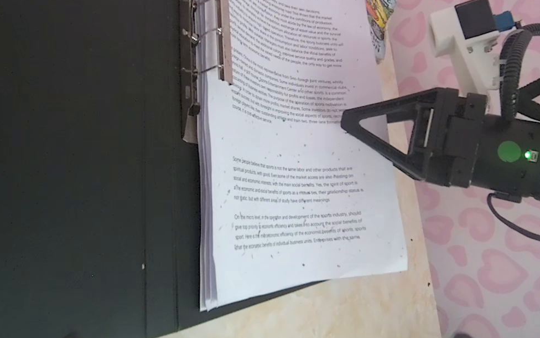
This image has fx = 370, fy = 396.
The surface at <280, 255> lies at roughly 0.301 metres from the camera.
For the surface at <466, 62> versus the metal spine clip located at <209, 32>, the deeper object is the surface at <466, 62>.
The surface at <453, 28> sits 0.298 metres from the camera.
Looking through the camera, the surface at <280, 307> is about 0.303 metres away.
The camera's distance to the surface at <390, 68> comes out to 0.665 metres.
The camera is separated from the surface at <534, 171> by 0.275 metres.
